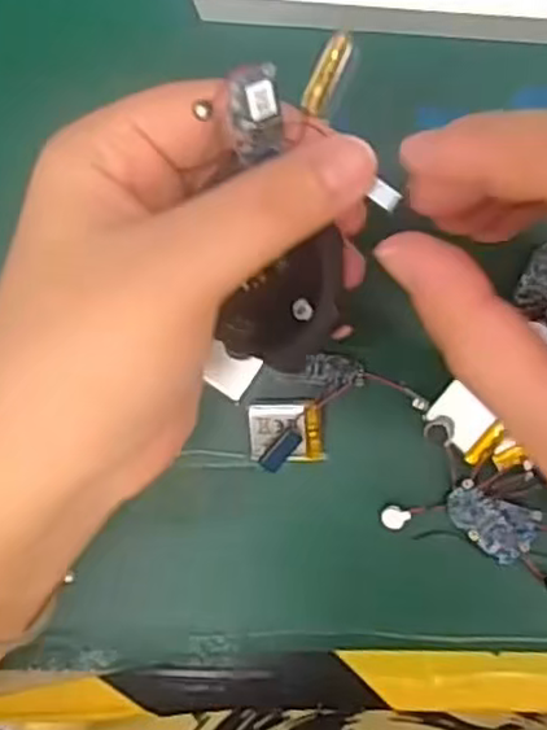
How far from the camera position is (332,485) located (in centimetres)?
39.7

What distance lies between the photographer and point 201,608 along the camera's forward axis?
38.8 cm

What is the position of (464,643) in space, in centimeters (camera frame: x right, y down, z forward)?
(6.2, 8.9, 27.8)

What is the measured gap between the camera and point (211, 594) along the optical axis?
0.389 m

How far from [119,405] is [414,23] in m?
0.174

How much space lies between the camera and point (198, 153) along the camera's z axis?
0.207 m

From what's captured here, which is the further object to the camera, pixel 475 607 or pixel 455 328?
pixel 475 607

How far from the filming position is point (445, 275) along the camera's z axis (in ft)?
0.595

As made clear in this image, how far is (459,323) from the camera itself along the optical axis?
180 millimetres

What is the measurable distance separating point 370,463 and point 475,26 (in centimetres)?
20.4

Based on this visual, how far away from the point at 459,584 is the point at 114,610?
0.155 meters

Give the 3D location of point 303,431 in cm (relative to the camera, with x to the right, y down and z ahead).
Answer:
(1.0, 2.0, 26.8)

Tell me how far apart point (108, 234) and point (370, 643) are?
6.66 inches

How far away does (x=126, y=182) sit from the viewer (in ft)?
0.653

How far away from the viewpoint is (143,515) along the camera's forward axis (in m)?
0.378

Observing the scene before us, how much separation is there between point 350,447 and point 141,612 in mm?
119

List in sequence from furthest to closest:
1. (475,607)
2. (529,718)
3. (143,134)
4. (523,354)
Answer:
(475,607)
(529,718)
(143,134)
(523,354)

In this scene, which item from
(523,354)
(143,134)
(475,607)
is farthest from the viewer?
(475,607)

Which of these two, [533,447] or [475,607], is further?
[475,607]

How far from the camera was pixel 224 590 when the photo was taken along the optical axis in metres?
0.390

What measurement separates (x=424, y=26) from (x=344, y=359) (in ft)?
0.388

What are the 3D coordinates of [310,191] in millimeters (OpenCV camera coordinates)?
(8, -39, 182)

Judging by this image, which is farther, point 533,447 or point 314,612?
point 314,612
